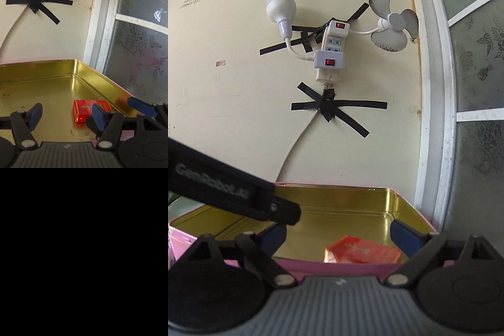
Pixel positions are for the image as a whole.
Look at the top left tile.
The range from the camera to the open tin box near column 35, row 85 is 0.384 metres.
The depth of the point at column 29, row 83 is 0.387 metres.
The z-distance from the camera to the red packet near column 84, row 109 is 0.290 metres.
The distance between the lens and the point at column 92, row 70 is 0.401 metres.
Depth-wise, the point at column 156, row 102 exceeds the point at column 67, row 120 by 0.150 metres.
